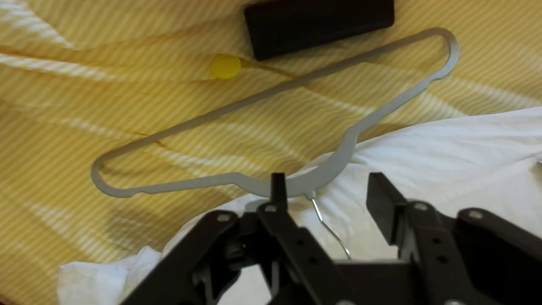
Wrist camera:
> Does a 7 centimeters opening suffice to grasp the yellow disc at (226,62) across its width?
Yes.
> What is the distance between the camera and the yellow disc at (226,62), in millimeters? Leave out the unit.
334
